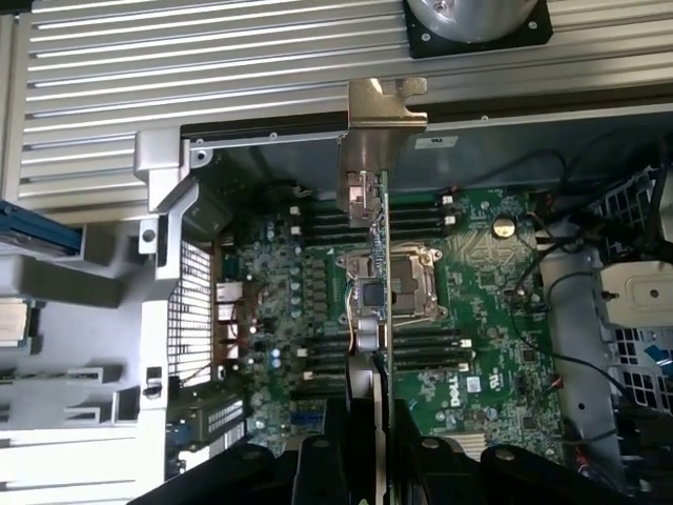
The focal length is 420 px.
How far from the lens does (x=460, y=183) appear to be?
394 millimetres

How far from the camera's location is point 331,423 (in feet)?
0.397

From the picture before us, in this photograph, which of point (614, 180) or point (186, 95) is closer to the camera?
point (614, 180)

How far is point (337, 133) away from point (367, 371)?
0.177m

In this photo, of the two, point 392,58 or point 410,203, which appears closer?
point 410,203

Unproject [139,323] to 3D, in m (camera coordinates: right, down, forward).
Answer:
(-0.200, 0.067, 0.419)

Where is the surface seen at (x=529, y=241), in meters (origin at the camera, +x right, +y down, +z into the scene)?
(0.187, -0.015, 0.397)

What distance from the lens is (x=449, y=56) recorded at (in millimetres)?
466

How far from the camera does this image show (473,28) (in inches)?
17.53

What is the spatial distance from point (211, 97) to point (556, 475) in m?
0.487

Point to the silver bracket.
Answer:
(380, 110)

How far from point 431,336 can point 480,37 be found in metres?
0.331

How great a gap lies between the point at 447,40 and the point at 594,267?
0.290 metres

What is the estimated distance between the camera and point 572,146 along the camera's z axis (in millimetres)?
310

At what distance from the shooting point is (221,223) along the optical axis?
35.8cm

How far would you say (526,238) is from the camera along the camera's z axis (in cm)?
39.7

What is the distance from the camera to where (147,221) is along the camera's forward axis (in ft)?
0.928

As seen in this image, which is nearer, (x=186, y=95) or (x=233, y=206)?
(x=233, y=206)
